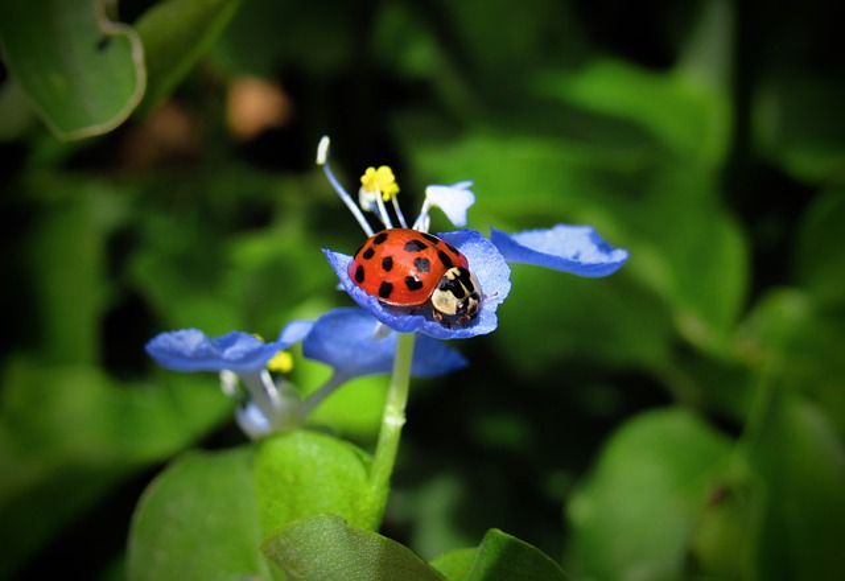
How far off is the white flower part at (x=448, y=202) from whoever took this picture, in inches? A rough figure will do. 3 in
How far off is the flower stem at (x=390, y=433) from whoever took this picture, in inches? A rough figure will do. 3 in
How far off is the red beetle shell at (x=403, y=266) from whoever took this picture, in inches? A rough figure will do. 3 in
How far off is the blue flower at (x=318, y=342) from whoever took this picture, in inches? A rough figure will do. 3 in
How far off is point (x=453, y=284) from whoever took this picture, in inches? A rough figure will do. 3 in
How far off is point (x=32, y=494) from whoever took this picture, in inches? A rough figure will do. 4 in
